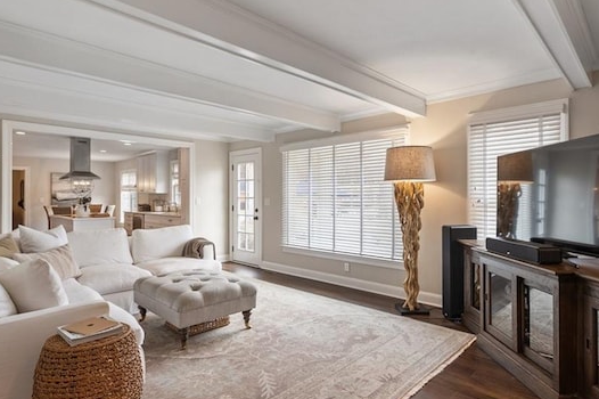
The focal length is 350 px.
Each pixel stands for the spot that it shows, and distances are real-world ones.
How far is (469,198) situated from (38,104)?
5082mm

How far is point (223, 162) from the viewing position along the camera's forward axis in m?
6.93

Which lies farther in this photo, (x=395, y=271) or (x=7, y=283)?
(x=395, y=271)

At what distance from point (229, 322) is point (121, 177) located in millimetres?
9533

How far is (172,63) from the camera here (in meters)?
3.20

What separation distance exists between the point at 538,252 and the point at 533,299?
358 mm

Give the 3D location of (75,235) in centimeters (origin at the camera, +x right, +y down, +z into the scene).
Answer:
(-249, 40, 397)

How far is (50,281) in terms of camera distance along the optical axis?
84.6 inches

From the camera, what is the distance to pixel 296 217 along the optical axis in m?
5.70

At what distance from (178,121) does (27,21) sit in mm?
2784

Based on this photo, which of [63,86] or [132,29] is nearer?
[132,29]

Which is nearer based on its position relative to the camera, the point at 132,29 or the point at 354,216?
the point at 132,29

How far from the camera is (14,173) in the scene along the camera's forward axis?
10131mm

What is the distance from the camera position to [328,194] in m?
5.22

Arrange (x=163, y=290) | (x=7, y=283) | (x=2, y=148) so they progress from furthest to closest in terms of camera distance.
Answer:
(x=2, y=148) → (x=163, y=290) → (x=7, y=283)

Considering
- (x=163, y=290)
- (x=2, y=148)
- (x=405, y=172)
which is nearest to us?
(x=163, y=290)

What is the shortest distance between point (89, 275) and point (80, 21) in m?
2.25

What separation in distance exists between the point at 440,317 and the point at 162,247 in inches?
133

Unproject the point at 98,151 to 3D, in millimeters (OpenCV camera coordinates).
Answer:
(-5082, -1224, 9013)

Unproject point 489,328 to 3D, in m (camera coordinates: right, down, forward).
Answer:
(1.56, 1.07, 2.78)

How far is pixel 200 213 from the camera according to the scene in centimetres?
657

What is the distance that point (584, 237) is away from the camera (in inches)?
82.9

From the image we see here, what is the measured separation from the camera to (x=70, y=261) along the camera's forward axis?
130 inches
